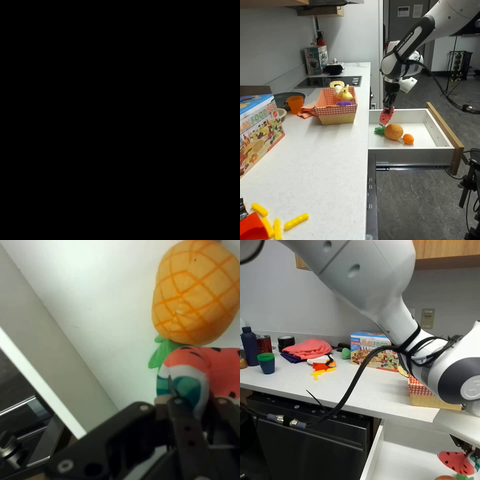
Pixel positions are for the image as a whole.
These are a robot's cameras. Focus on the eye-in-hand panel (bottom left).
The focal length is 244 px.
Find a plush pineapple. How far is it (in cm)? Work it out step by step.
Location: (198, 293)
Edge pixels: (152, 302), (239, 307)
Size in pixels = √((239 − 152)² + (307 − 302)²) = 87 px
Physical size ≈ 7.8 cm
Distance from the camera = focal length × physical size / size in pixels = 244 × 7.8 / 87 = 21.9 cm
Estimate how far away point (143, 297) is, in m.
0.277
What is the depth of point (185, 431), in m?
0.096
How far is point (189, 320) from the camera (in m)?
0.216
